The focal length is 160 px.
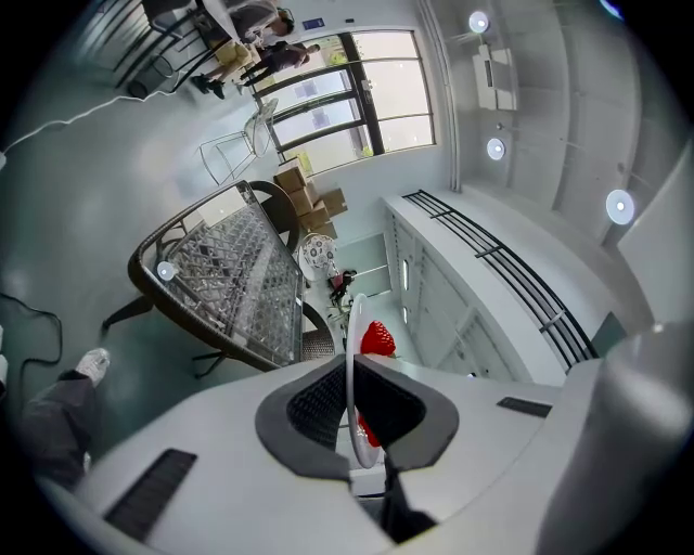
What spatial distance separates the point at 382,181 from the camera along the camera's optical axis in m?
3.88

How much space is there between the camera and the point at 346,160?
3.65m

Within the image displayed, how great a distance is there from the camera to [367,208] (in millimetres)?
4329

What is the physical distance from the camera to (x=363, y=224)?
4658 mm

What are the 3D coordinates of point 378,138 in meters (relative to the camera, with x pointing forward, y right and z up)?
(3.305, 0.753, 3.381)

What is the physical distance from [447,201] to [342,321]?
4729 millimetres

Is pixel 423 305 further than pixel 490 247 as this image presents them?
Yes

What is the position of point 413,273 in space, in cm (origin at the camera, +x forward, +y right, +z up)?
(416.5, 172.8, 4.5)

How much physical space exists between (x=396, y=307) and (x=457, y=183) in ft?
16.64

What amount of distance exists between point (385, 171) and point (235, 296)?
4.48 meters

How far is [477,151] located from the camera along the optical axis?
320.3cm

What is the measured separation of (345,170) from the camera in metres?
3.58

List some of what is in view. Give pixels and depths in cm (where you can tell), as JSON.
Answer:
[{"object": "table", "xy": [233, 283], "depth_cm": 39.2}, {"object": "plate", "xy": [351, 347]}, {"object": "strawberry", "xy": [377, 340]}]

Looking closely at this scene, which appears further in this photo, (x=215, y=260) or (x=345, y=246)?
(x=345, y=246)

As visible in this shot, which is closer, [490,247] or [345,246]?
[490,247]

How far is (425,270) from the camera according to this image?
3562 millimetres

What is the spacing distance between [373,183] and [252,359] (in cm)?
447.1

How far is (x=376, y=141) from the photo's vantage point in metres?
3.36
